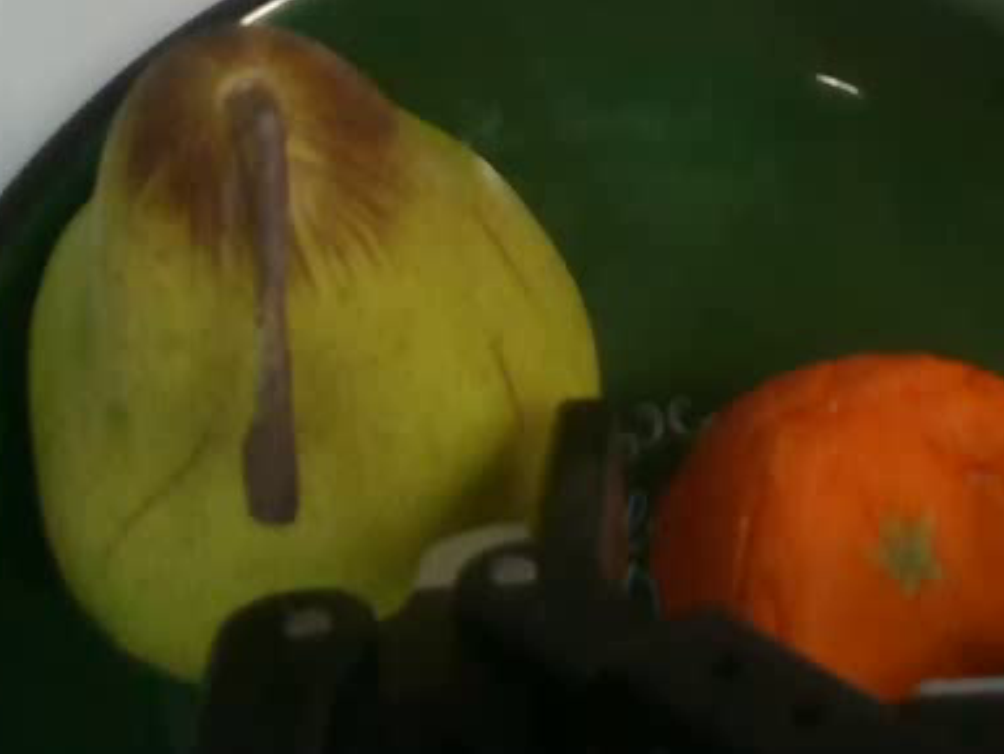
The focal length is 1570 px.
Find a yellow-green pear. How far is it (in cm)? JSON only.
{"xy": [306, 345], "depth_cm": 16.9}
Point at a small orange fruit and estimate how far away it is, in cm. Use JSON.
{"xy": [877, 520], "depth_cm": 20.1}
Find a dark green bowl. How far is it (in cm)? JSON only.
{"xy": [984, 136], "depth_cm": 27.1}
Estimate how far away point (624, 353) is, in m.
0.255
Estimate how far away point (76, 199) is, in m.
0.219
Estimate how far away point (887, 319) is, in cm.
26.5
